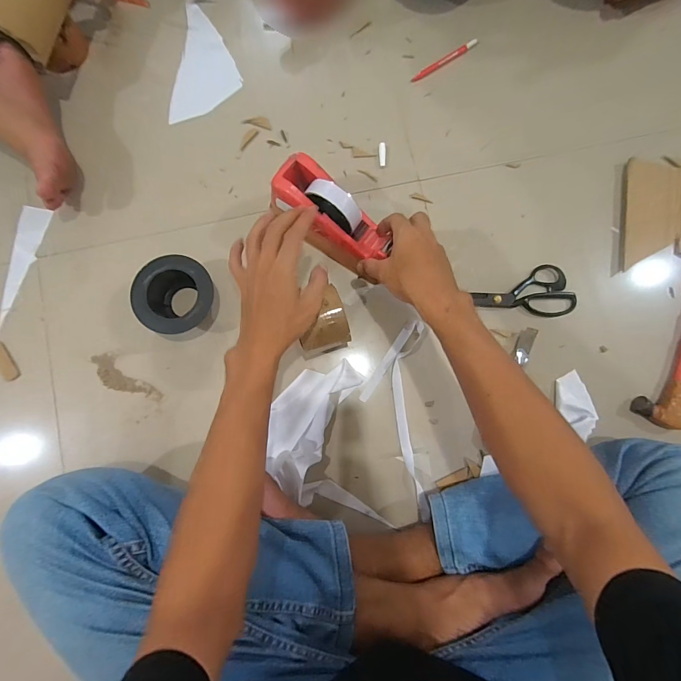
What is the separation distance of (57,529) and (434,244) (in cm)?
49.0

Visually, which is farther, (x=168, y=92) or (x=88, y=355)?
(x=168, y=92)

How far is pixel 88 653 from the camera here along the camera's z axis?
340 mm

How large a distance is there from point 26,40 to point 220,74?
0.844ft

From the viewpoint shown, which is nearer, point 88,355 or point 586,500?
point 586,500

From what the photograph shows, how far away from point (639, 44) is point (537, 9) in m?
0.200

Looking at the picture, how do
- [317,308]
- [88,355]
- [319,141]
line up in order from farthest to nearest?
[319,141]
[88,355]
[317,308]

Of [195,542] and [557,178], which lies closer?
[195,542]

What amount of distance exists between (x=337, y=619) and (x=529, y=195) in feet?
2.136

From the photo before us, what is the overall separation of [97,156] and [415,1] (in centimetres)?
60.7

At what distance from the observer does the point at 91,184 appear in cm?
57.3

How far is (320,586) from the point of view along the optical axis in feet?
1.318

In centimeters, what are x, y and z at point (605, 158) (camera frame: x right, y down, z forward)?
(43.9, -30.1, 59.7)

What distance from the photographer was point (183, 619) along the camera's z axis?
0.883ft

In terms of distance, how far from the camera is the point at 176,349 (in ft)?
1.737

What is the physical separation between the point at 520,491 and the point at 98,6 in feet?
3.132

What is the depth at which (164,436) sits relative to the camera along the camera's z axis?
0.509 meters

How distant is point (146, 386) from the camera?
525 mm

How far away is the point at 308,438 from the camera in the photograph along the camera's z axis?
1.664 ft

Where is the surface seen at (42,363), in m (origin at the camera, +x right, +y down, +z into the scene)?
(-0.433, 0.034, 0.525)

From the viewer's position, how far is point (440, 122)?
23.75 inches

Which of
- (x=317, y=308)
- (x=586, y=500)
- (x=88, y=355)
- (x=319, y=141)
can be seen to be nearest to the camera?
(x=586, y=500)

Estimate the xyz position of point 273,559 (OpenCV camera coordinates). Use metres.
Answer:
(-0.076, 0.247, 0.407)
